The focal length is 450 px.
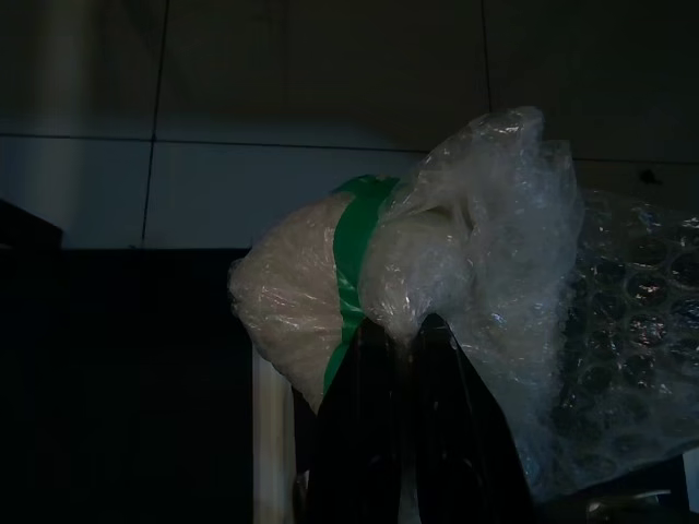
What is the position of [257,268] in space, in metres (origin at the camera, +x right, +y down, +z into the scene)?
(-0.030, 0.002, 0.134)

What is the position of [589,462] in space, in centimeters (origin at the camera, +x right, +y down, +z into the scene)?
(6.4, 5.6, 12.1)

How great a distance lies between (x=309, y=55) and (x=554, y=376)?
2.781 ft

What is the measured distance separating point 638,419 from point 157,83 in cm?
89.0

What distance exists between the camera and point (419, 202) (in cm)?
11.0

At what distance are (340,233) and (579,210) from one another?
0.215 feet

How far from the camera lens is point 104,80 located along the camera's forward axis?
2.624 feet

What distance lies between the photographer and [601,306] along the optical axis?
5.00 inches

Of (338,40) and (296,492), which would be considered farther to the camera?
(338,40)

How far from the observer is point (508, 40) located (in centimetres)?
88.4

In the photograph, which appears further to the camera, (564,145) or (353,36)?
(353,36)

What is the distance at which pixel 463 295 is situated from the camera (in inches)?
4.21

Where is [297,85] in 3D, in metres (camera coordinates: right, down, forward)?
(-0.109, -0.327, 0.827)

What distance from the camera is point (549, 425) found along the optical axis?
0.120m

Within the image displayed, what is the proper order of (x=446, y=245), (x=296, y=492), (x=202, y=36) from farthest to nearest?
(x=202, y=36) > (x=296, y=492) > (x=446, y=245)

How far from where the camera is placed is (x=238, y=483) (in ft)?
2.069

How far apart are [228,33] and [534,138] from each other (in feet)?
2.871

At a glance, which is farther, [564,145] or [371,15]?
[371,15]

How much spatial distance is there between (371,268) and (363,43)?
0.861 m

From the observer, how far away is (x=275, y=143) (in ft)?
2.636

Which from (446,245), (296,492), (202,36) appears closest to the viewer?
(446,245)

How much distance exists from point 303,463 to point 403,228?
0.633m

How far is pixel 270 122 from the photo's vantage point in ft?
2.654
